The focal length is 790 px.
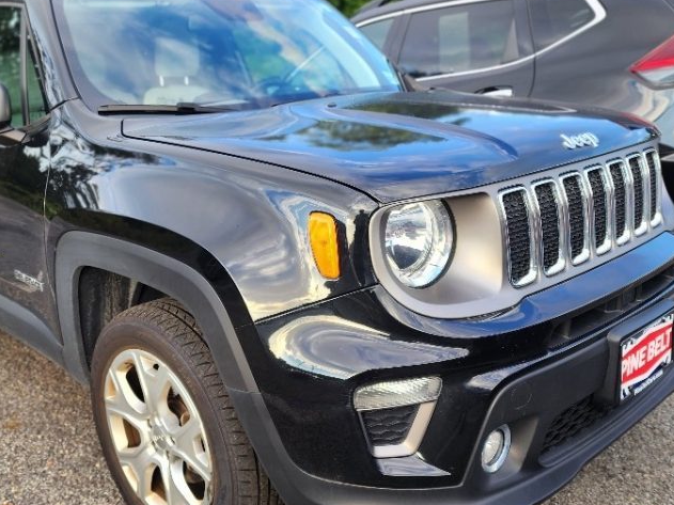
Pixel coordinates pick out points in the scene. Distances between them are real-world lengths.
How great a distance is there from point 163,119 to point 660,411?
2221mm

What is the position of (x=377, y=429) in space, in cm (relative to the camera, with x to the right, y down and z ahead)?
(10, 42, 187)

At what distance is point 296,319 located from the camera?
6.10 ft

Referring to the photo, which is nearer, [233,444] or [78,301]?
[233,444]

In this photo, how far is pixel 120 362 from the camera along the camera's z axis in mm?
2331

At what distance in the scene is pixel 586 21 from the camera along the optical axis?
4.49 metres

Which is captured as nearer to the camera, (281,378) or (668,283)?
(281,378)

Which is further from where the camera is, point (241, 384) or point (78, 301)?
point (78, 301)

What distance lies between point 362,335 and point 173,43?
1.62 metres

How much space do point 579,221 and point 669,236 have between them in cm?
57

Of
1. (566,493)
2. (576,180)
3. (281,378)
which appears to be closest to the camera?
(281,378)

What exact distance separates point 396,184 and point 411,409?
1.74ft

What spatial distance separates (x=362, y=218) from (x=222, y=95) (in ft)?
3.87

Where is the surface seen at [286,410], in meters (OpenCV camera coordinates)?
(-0.12, 0.38, 1.88)

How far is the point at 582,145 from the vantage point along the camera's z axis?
231cm

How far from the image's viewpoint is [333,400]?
1.82m

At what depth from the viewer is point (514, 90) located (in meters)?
4.76

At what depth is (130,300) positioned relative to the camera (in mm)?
2407

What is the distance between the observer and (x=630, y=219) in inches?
97.3

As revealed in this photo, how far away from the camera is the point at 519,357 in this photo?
190cm

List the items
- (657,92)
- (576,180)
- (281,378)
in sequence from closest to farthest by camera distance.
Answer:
(281,378) < (576,180) < (657,92)

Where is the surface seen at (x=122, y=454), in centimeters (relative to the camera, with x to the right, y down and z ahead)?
(-68, 64, 244)

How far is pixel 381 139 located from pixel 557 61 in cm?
275
